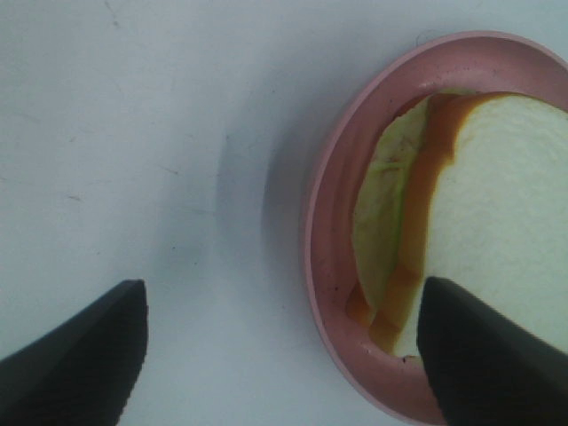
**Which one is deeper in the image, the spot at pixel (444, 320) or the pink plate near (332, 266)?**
pink plate near (332, 266)

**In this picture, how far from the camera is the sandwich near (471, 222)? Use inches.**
8.2

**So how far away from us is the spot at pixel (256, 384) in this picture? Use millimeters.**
229

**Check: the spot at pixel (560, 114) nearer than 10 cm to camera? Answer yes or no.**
No.

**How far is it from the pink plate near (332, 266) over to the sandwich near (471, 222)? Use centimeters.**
7.1

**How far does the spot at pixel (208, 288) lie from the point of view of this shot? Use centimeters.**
21.8

